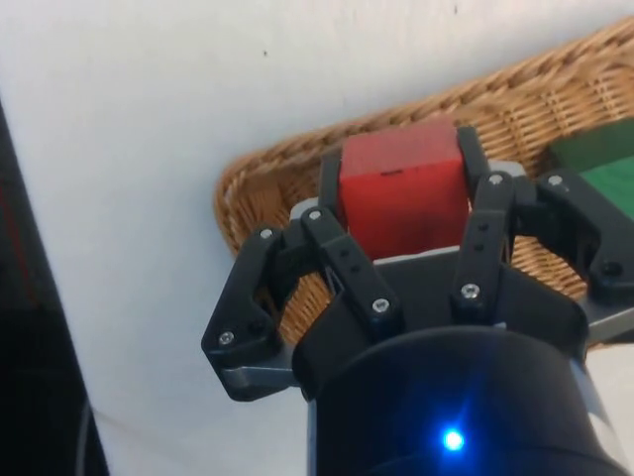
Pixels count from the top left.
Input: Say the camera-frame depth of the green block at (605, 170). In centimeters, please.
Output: 31.6 centimetres
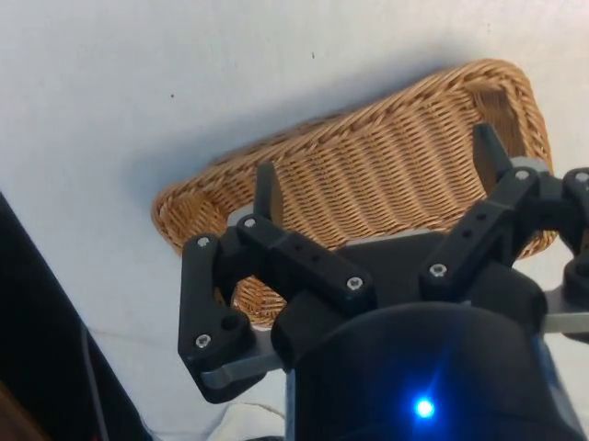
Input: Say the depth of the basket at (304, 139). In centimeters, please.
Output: 39.6 centimetres
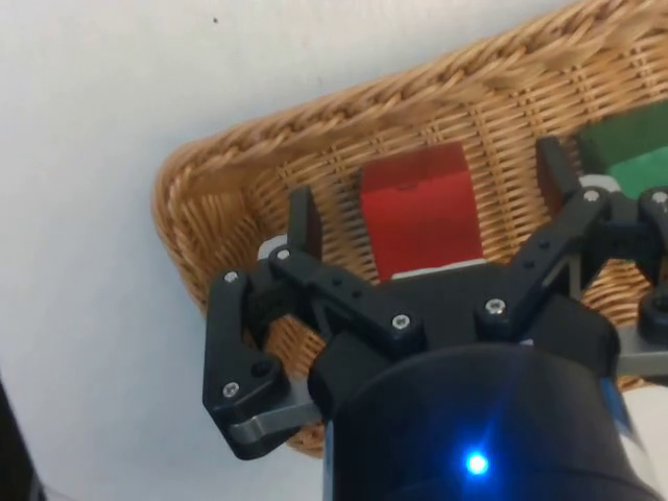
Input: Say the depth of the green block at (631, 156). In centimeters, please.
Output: 26.6 centimetres
